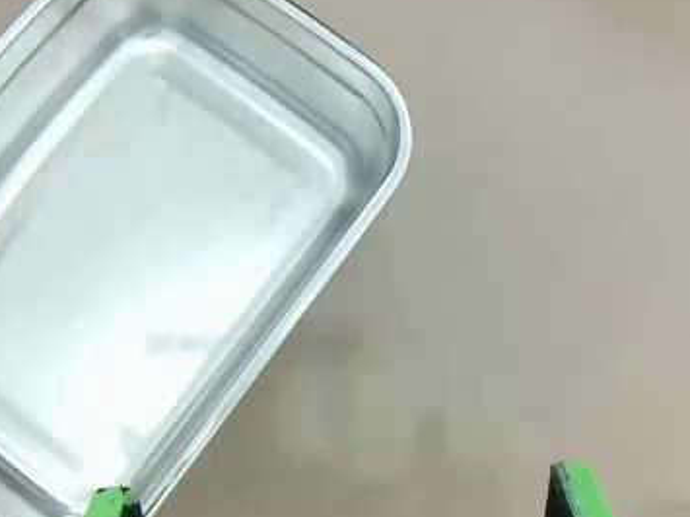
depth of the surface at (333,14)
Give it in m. 0.275 m
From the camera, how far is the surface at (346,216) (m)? 0.253 m
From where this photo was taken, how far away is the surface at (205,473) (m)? 0.236 m
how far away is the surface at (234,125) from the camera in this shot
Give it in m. 0.260 m
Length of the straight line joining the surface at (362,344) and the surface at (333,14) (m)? 0.132 m
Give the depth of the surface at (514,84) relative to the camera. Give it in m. 0.281 m
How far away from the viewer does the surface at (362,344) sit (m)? 0.252 m
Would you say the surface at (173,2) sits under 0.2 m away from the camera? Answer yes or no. No
